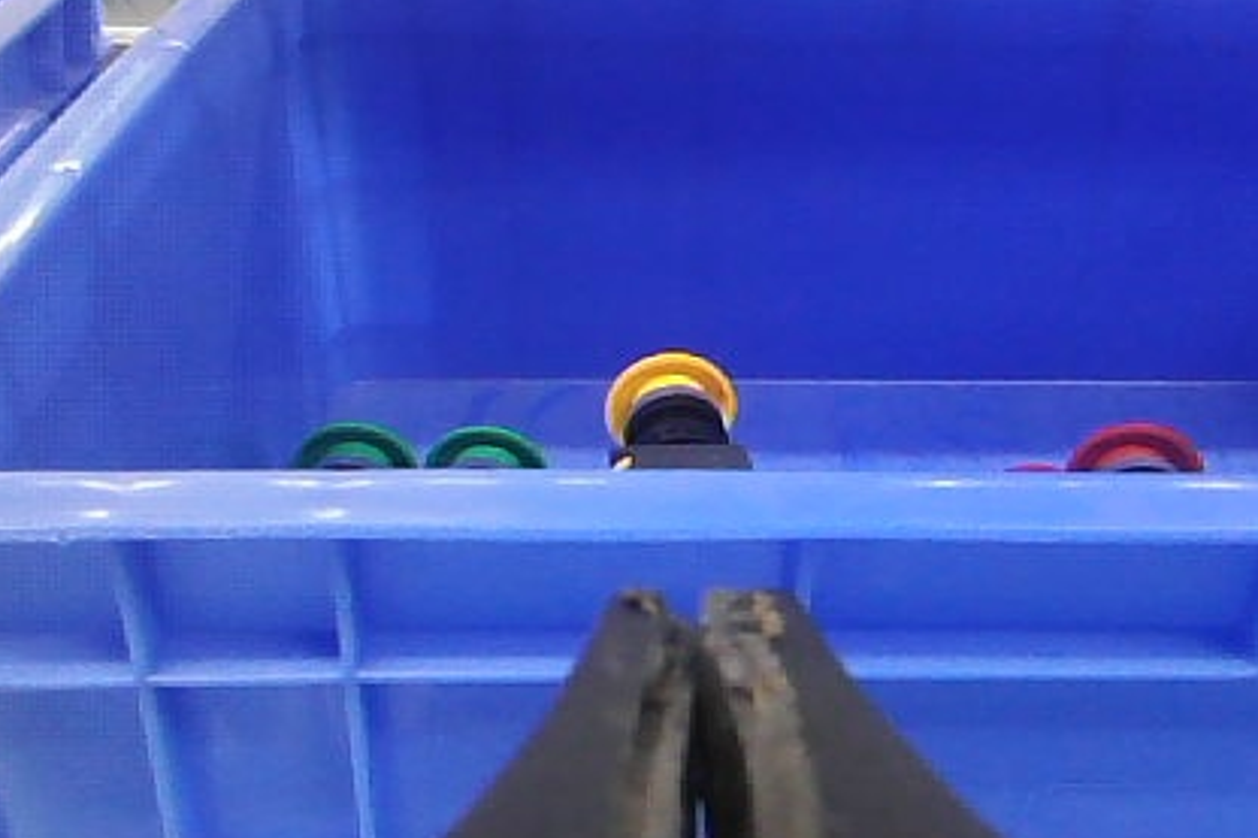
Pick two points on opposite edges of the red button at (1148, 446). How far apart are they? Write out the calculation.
Real span ≈ 3.2 cm
Edge pixels: (1078, 445), (1196, 448)
Apparent span = sqrt((1196 - 1078)^2 + (448 - 445)^2) = 118 px
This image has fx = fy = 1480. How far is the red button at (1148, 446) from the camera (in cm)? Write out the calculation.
Depth = focal length * real span / apparent span = 1480 * 3.2 / 118 = 40.1 cm
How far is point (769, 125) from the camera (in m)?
0.500
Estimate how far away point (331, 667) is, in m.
0.211
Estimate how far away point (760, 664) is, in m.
0.104
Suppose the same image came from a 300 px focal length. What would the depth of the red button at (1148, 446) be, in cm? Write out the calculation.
Depth = focal length * real span / apparent span = 300 * 3.2 / 118 = 8.1 cm
